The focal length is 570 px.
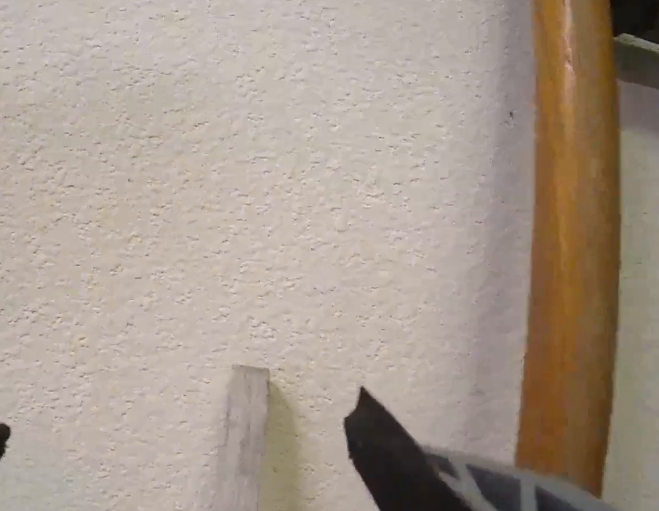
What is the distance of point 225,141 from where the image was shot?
0.296 meters

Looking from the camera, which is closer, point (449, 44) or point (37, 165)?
point (37, 165)

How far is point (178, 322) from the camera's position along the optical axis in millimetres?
281

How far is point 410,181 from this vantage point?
30.6 centimetres

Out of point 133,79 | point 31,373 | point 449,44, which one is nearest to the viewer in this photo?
point 31,373

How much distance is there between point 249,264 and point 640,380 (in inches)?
8.42

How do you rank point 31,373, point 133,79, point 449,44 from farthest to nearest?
1. point 449,44
2. point 133,79
3. point 31,373

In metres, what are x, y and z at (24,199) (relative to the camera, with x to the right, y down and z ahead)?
(-0.161, -0.033, 0.277)

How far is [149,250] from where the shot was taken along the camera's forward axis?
28.3 centimetres

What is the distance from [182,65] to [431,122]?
135 millimetres

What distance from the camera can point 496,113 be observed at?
31.7 centimetres

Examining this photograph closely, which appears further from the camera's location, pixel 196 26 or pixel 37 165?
pixel 196 26

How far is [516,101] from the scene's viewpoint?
319 millimetres

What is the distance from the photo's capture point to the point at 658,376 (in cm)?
31.3

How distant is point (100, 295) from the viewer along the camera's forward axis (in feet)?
0.908

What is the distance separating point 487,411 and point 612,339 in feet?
0.286

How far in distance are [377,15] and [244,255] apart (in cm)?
14.8

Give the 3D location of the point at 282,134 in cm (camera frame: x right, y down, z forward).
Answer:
(-2.3, -6.4, 30.0)

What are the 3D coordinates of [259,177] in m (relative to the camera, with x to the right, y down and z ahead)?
(-0.034, -0.042, 0.296)

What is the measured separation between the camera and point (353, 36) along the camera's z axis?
1.021ft

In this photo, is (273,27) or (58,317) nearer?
(58,317)

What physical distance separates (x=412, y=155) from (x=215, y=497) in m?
0.203

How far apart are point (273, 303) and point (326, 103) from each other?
0.109 meters
